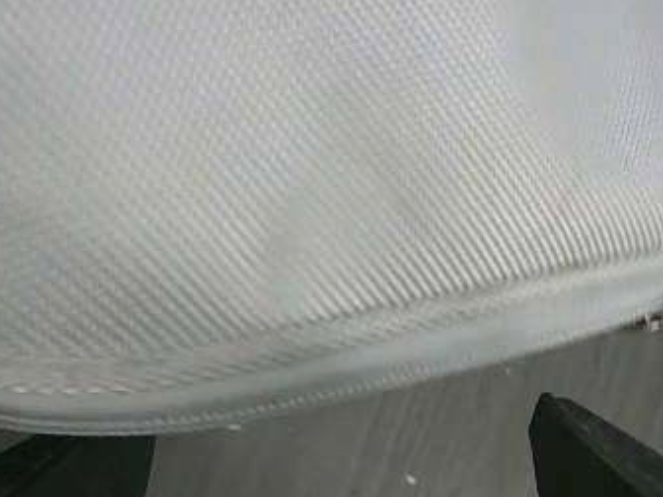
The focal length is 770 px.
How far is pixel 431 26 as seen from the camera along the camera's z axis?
0.120 m

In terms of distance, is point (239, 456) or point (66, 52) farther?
point (239, 456)

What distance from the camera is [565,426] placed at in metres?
0.123

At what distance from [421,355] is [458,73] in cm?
4.4

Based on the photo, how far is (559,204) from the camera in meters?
0.125

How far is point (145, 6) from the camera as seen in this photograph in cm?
10.0

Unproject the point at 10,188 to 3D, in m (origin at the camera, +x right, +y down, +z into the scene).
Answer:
(-0.037, -0.007, 0.090)

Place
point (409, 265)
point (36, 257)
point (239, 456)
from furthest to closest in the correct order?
1. point (239, 456)
2. point (409, 265)
3. point (36, 257)

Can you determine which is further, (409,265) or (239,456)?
(239,456)

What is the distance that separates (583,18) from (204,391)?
3.63 inches

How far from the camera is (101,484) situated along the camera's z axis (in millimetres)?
117

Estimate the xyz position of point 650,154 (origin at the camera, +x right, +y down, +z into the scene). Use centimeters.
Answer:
(5.7, -1.7, 13.9)

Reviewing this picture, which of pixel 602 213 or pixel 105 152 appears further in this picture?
pixel 602 213

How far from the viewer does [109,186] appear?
9.5 centimetres

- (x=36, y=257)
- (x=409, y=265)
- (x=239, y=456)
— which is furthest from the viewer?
(x=239, y=456)

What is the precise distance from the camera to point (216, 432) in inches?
7.72

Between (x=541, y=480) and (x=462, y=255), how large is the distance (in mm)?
51

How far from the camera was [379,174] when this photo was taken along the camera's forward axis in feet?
0.371

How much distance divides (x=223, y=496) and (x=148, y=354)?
113mm

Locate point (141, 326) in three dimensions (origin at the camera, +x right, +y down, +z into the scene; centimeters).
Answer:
(-2.3, 1.0, 9.5)

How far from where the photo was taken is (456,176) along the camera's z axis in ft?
0.387

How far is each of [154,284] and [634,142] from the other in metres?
0.089
